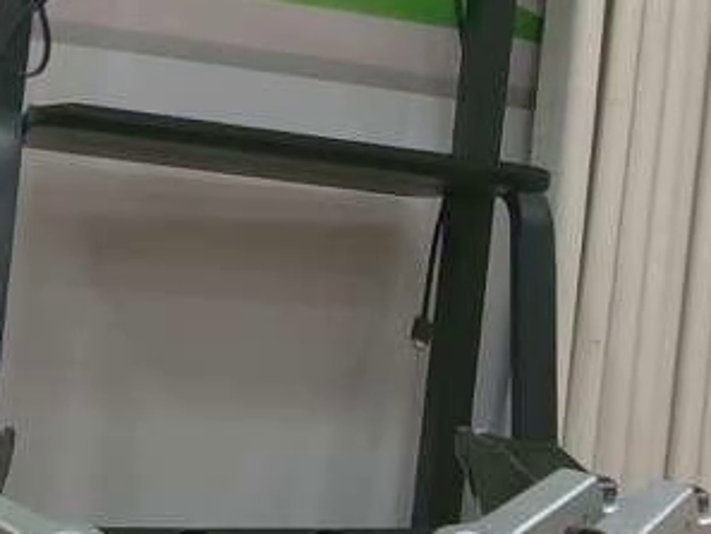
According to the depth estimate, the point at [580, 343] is 109.6cm from the camera.
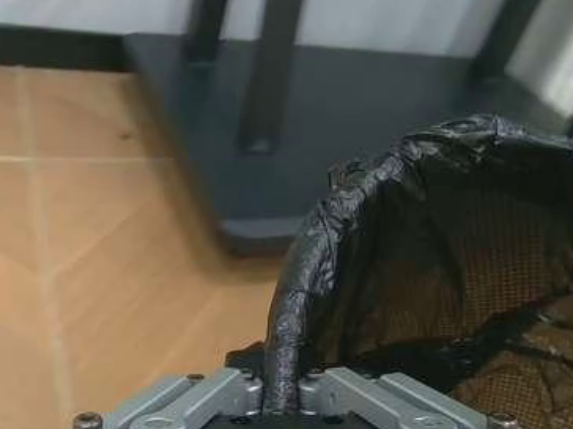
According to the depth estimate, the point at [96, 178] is 72.0cm from the camera.
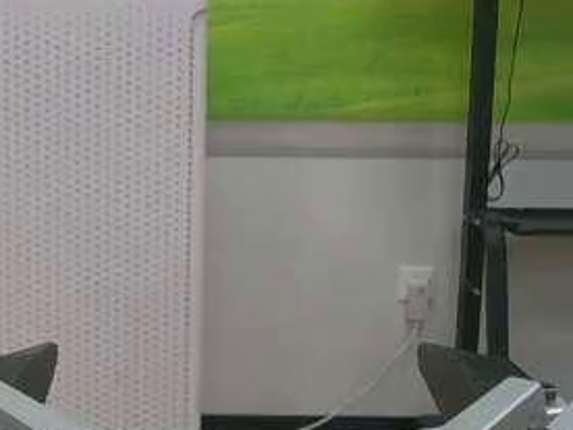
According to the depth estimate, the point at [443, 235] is 199.7cm from the camera.
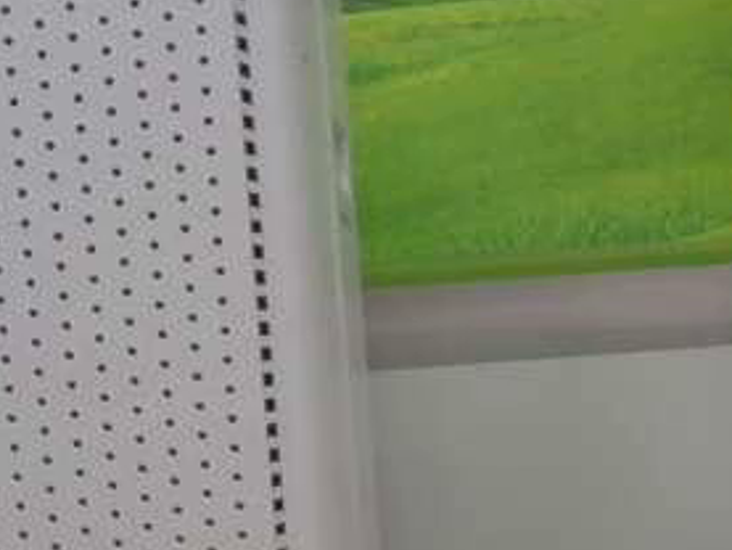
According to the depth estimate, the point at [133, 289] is 59.0cm from the camera.
